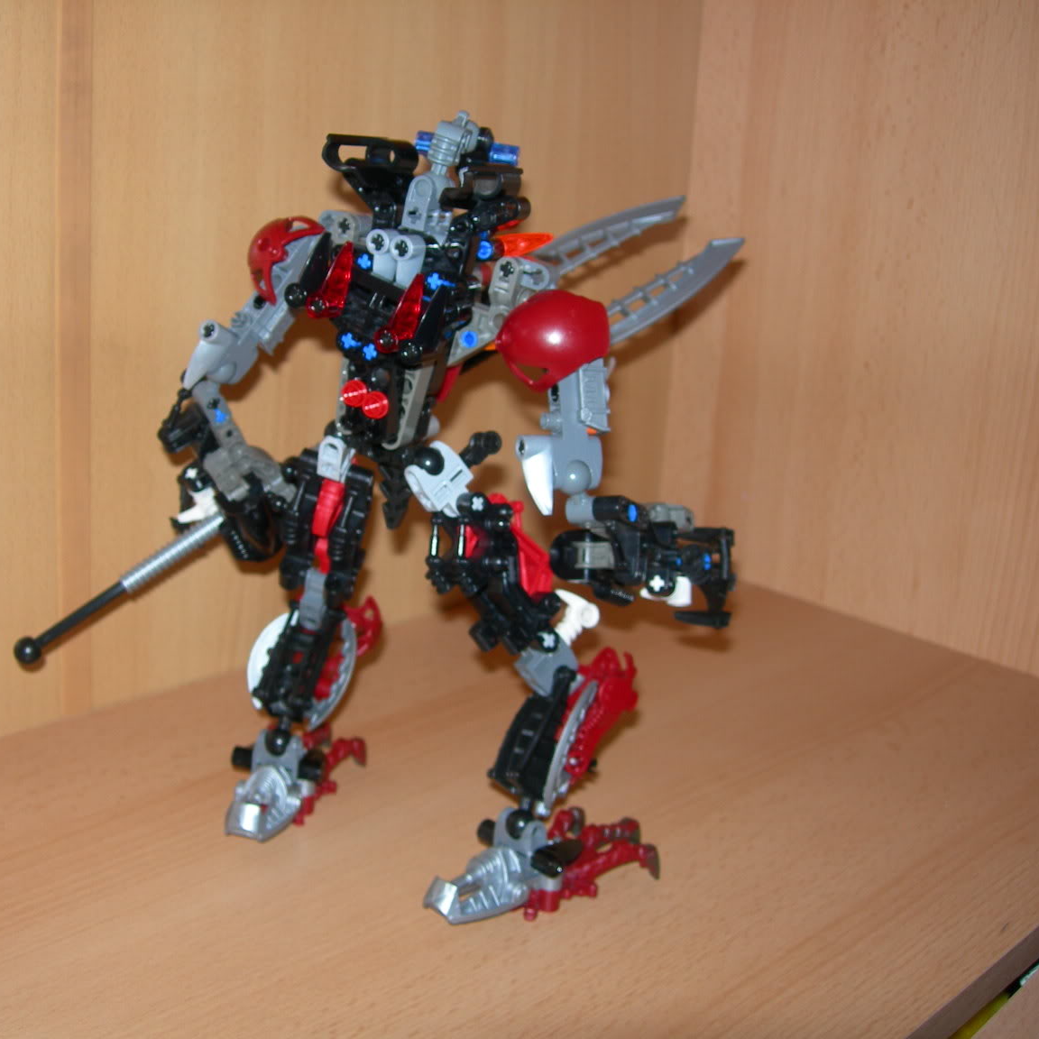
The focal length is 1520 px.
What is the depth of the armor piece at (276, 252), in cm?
52.2
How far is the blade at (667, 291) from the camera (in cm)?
51.5
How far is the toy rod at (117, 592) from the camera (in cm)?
57.8
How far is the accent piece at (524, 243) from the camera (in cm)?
47.5
